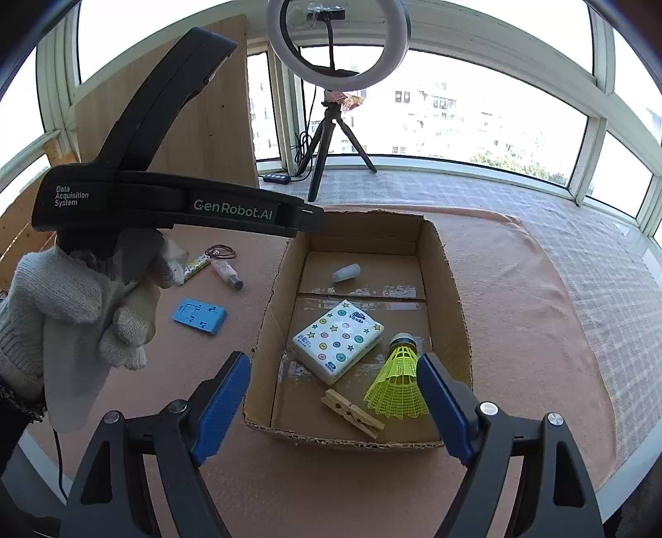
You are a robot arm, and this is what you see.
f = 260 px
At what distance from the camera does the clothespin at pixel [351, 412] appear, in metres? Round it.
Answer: 0.20 m
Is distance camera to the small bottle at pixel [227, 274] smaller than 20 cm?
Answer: no
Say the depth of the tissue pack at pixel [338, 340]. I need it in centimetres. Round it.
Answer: 23 cm
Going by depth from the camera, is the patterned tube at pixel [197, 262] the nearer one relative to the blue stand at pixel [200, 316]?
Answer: no
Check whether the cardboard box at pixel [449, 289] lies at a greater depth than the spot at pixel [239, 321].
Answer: no
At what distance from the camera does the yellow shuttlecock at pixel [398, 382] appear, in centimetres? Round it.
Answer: 18 cm
